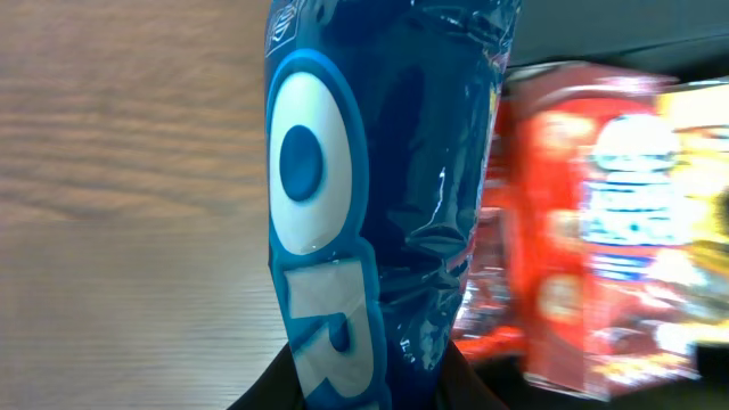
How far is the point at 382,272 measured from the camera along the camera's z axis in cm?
5.9

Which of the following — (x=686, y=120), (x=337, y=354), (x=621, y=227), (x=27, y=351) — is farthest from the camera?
(x=27, y=351)

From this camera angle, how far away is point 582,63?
16.8cm

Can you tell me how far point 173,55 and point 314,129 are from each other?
0.234 m

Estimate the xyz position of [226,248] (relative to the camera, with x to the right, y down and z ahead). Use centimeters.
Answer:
(-9.2, 2.8, 24.0)

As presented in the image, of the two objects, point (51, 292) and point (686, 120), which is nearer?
point (686, 120)

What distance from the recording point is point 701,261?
0.190m

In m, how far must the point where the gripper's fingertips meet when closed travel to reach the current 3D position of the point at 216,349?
0.182

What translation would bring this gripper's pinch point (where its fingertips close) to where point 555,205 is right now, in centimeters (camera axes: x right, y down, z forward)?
(8.6, -3.4, 7.0)

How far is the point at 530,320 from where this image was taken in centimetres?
18.2

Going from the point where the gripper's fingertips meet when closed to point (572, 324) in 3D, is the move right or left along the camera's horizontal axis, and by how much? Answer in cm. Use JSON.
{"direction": "right", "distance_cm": 9.2}

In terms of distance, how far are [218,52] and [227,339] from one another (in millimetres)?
188

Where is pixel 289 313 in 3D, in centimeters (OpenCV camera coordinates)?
(-1.3, 1.9, 6.4)

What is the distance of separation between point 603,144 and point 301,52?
0.149 metres

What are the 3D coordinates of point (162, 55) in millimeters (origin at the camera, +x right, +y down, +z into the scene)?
(-135, -99, 242)

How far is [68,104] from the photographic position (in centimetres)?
23.8

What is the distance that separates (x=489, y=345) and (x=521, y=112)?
12.8 cm

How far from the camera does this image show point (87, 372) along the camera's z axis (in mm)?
234

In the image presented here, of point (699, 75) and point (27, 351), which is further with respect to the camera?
point (27, 351)

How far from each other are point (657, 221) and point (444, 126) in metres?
0.149

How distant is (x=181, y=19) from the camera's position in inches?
9.56

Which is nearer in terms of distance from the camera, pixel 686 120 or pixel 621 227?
pixel 621 227

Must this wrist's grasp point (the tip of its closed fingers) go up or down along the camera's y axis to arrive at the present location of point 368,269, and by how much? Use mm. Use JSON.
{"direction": "up", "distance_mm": 24}

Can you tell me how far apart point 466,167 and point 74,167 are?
0.271m

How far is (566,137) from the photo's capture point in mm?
162

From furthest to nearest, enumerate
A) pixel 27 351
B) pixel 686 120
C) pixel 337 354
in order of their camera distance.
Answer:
1. pixel 27 351
2. pixel 686 120
3. pixel 337 354

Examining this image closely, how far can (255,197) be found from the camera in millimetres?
242
